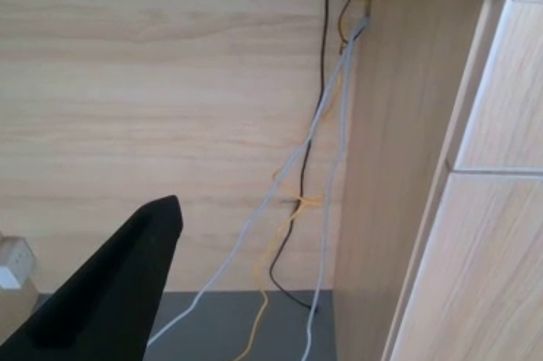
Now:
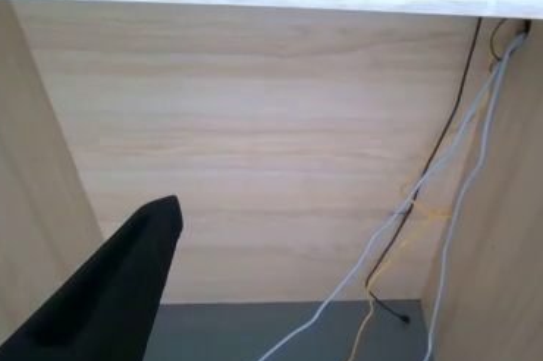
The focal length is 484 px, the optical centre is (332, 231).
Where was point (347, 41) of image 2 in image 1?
[198, 25]
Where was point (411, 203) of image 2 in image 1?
[300, 190]
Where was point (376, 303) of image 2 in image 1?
[278, 293]
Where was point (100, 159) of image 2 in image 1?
out of view
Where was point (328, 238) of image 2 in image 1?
[224, 226]
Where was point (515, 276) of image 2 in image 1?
[363, 261]
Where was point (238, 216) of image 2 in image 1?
[128, 203]
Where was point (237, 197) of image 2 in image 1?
[122, 184]
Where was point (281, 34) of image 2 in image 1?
[130, 18]
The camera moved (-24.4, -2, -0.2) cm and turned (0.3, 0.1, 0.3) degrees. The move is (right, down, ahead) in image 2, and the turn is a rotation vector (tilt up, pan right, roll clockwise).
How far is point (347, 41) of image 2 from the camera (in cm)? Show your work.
Same point in image 1: (198, 25)
Lens distortion: small
Without the rotation = (198, 25) rotated by (-0.3, -0.1, -0.3) degrees = (196, 29)
Disparity in x = 196 − 347 = -151 px
Pixels from centre = 196 − 332 = -136 px
Depth = (focal length × move right − pixels from centre × move ahead) ÷ disparity = (484 × (-24.4) − (-136) × (-0.2)) ÷ (-151) = (-11809.6 − 27.2) ÷ (-151) = -11836.8 ÷ (-151) = 78.4 cm
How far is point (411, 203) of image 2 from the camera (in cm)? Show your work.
Same point in image 1: (300, 190)
Lens distortion: small
Without the rotation = (300, 190) rotated by (-0.3, -0.1, -0.3) degrees = (299, 193)
Disparity in x = 299 − 411 = -112 px
Pixels from centre = 299 − 332 = -33 px
Depth = (focal length × move right − pixels from centre × move ahead) ÷ disparity = (484 × (-24.4) − (-33) × (-0.2)) ÷ (-112) = (-11809.6 − 6.6) ÷ (-112) = -11816.2 ÷ (-112) = 105.5 cm
